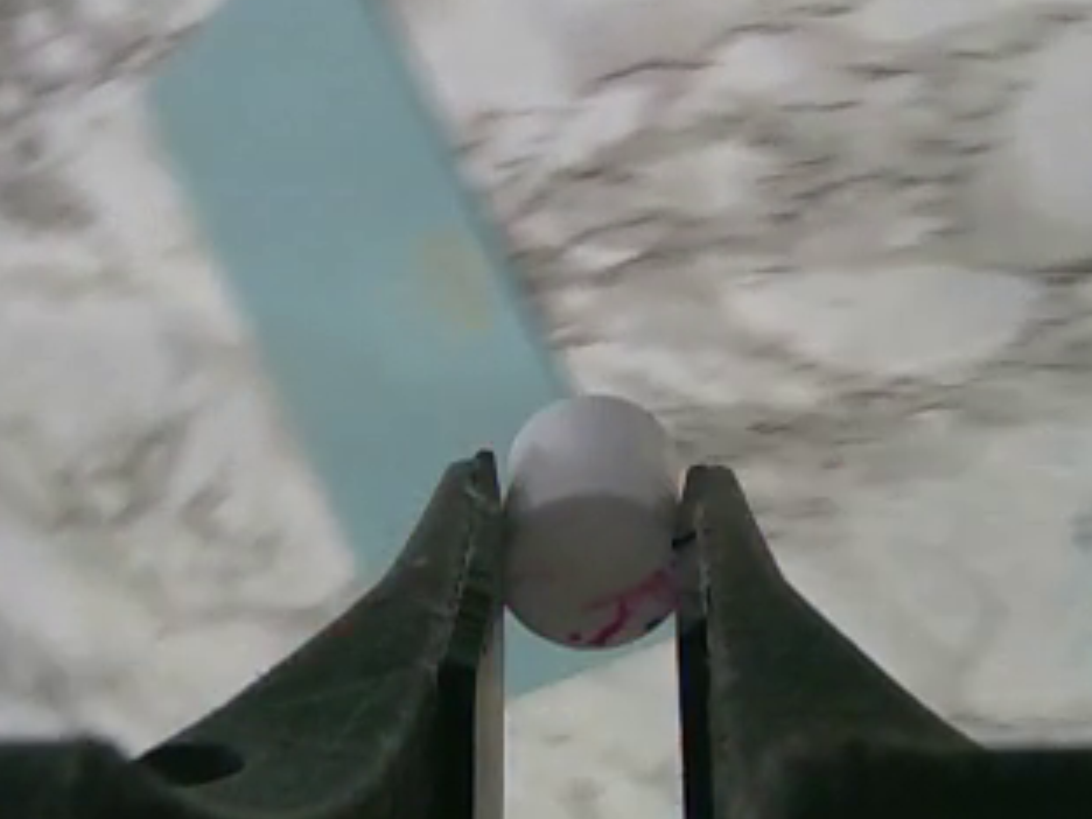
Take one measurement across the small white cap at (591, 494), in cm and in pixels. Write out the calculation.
Physical span ≈ 2.7 cm
Opposite edges: (591, 397), (591, 649)
Span in the image = 649 − 397 = 252 px
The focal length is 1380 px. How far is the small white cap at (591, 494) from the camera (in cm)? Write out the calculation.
Depth = focal length × physical span ÷ span in the image = 1380 × 2.7 ÷ 252 = 14.8 cm
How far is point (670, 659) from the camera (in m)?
0.361
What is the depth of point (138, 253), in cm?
45.9
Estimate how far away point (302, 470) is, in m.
0.433
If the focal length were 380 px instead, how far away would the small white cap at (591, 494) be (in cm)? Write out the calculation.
Depth = focal length × physical span ÷ span in the image = 380 × 2.7 ÷ 252 = 4.1 cm
